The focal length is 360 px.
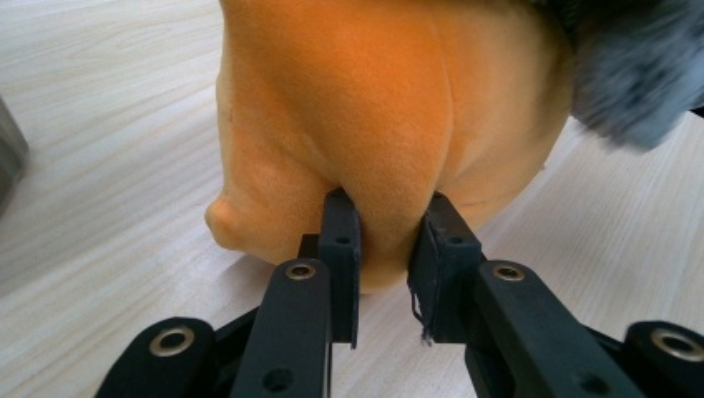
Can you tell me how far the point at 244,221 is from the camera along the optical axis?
11.1cm

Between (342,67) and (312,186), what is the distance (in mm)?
32

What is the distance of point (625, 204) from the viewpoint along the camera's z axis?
0.712ft

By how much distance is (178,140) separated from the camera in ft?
0.612

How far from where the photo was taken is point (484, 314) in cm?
6.7

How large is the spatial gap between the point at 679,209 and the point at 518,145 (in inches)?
7.70

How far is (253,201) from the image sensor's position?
105mm

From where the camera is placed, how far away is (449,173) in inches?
3.73

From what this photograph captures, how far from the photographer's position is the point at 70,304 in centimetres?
13.2

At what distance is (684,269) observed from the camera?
194 mm

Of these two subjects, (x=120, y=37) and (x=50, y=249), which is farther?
(x=120, y=37)

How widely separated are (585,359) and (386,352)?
0.101 meters

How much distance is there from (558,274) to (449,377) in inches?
3.22

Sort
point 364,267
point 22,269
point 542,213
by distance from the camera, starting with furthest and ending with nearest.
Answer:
1. point 542,213
2. point 22,269
3. point 364,267

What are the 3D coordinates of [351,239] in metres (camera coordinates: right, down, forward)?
(0.000, 0.009, 0.079)

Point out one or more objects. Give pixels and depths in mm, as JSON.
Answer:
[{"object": "tabletop", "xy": [102, 166], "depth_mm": 169}, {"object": "orange plush", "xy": [382, 125], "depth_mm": 80}]

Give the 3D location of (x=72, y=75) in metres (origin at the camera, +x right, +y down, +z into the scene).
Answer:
(-0.158, -0.070, 0.201)

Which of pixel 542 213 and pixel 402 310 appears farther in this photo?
pixel 542 213
